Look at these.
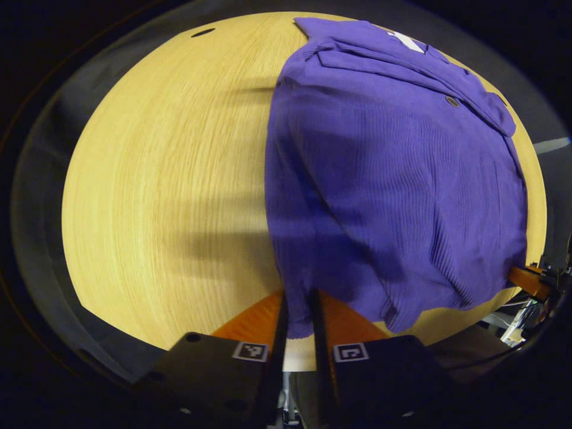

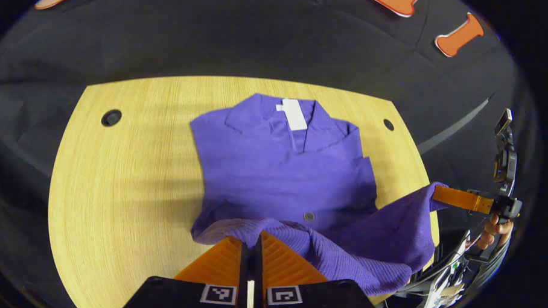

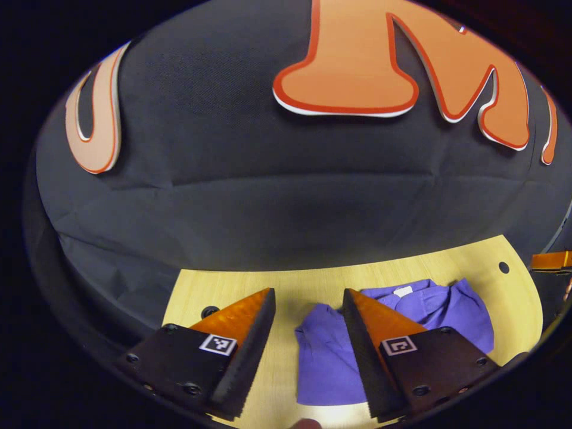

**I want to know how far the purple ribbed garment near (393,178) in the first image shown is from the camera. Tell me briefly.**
Its depth is about 13.0 cm.

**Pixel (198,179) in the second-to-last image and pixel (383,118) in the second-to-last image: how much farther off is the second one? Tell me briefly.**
About 31.2 cm.

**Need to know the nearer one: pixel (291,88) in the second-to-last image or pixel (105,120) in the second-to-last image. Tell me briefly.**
It's pixel (105,120) in the second-to-last image.

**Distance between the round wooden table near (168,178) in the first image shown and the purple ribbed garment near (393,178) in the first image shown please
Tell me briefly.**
Estimated: 19.1 cm.

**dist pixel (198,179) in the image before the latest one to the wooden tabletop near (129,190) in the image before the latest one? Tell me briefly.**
Roughly 14.5 cm in a straight line.

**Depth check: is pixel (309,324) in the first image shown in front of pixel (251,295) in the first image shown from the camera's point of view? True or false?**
true

